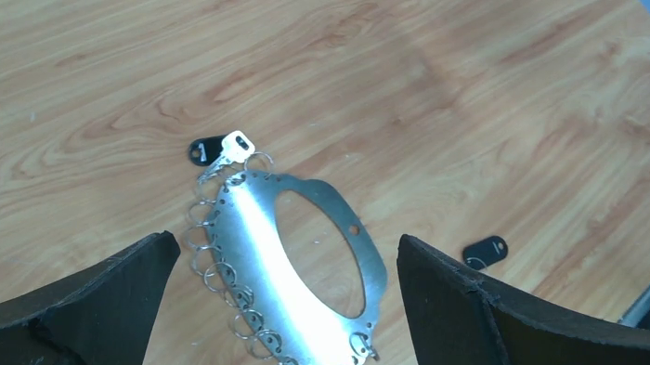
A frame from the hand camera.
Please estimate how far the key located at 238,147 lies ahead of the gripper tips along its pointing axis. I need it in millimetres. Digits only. 157
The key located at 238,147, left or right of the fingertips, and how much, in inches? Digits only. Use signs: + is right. -1.5
